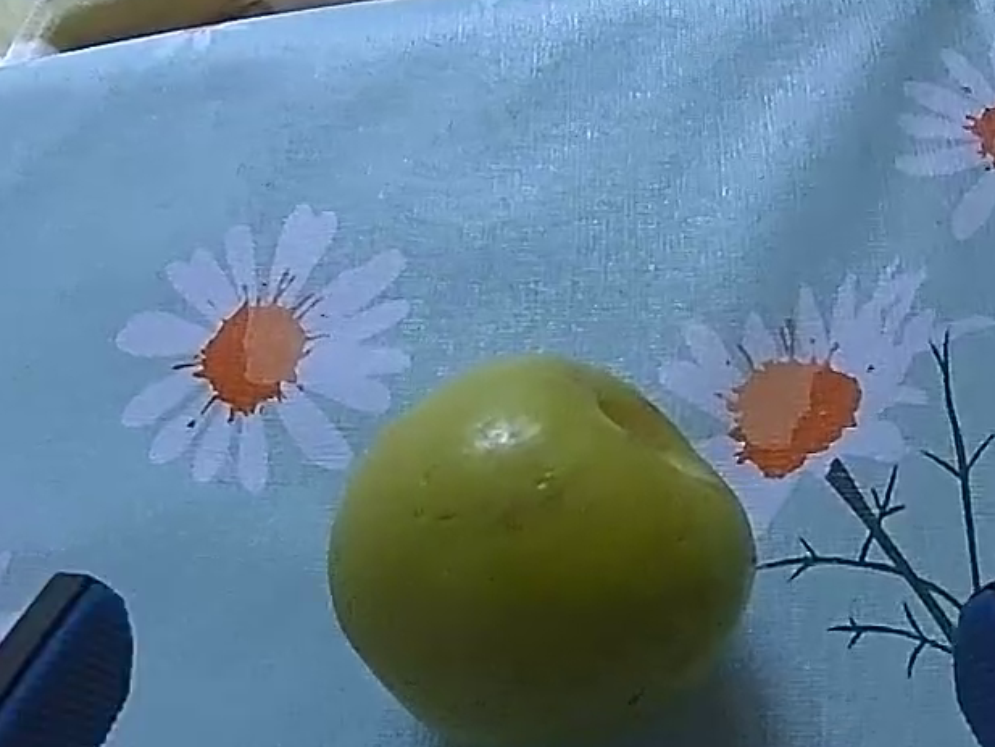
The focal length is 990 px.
Prompt: is the green apple at (536,565) thinner than 3 in across
Response: yes

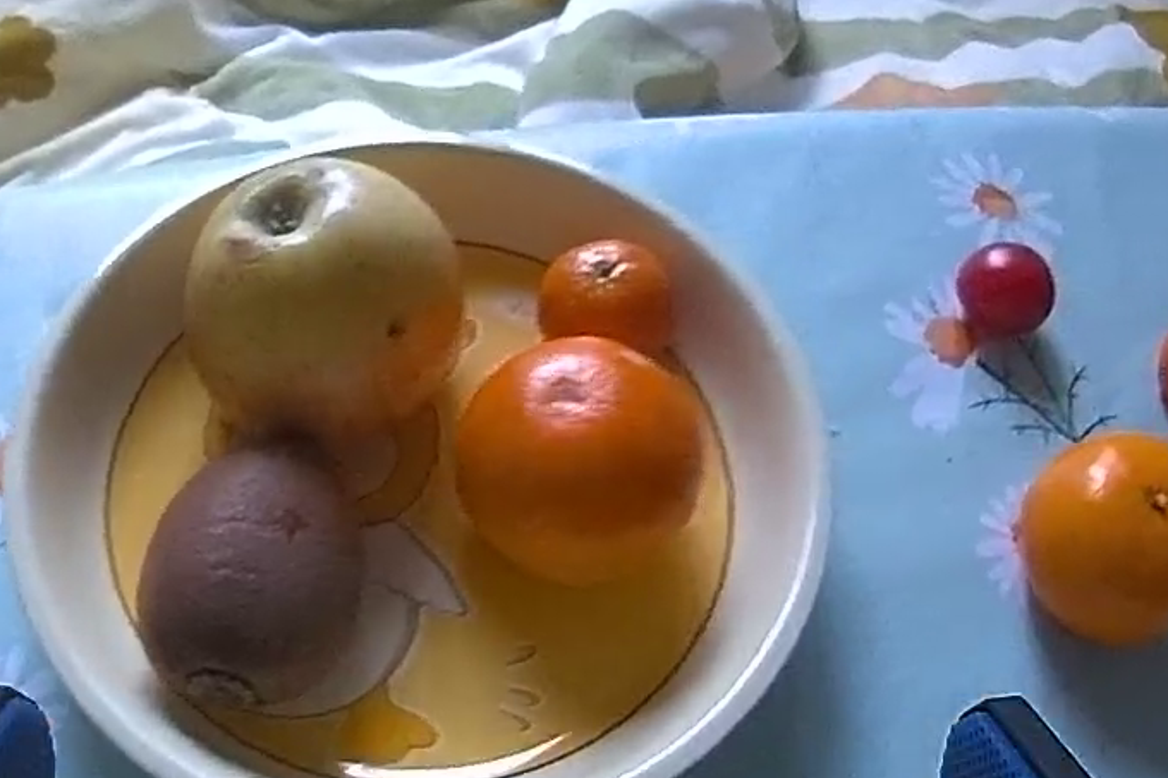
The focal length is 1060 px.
Prompt: is the large yellow-green apple at (323,277) thinner than 5 in across
Response: yes

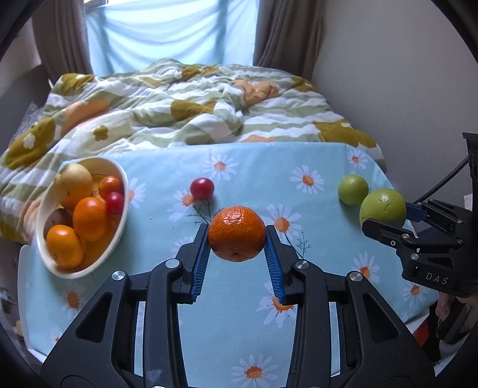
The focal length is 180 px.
Prompt: is the mandarin at (236,235) thinner than 0.6 in across
Response: no

